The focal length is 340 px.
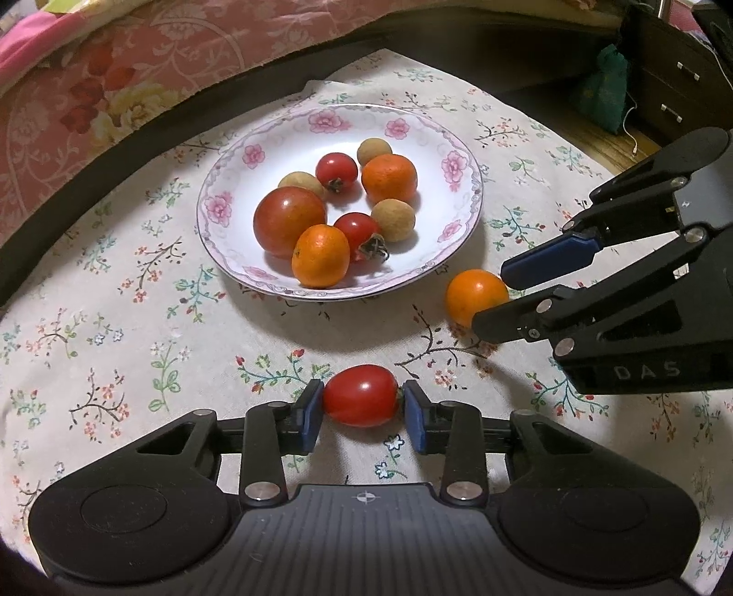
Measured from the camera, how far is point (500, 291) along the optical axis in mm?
164

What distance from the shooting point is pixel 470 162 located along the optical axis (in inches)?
7.89

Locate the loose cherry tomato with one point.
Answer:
(362, 401)

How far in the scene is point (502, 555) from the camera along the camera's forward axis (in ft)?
0.13

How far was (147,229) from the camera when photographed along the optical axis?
232 millimetres

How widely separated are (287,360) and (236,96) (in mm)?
268

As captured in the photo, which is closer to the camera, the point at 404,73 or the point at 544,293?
the point at 544,293

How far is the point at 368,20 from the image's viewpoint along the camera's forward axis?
27.9cm

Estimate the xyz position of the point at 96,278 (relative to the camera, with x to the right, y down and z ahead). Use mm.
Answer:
(-215, -27, 210)

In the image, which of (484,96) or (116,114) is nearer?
(116,114)

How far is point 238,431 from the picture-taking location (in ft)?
0.33

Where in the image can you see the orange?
(474, 296)

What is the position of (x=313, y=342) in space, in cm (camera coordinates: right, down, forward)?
(-2.8, 1.7, 18.4)

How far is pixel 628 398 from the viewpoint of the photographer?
0.16 meters

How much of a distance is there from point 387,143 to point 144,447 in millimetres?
232

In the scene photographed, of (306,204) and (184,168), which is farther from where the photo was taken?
(184,168)

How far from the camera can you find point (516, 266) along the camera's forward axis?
16.3 cm

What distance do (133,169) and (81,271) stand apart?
0.363 ft

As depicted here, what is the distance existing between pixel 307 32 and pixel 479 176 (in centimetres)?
24.4
